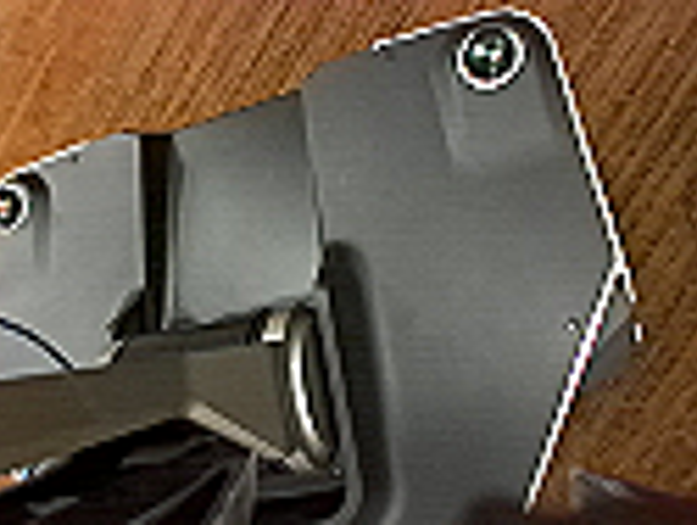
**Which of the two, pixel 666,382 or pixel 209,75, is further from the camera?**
Pixel 209,75 is the farther one.

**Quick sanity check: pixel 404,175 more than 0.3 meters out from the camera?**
yes

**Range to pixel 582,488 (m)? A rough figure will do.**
Close to 0.11 meters.

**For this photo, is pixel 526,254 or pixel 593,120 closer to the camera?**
Pixel 526,254.

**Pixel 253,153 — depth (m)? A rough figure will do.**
It's about 0.52 meters away.

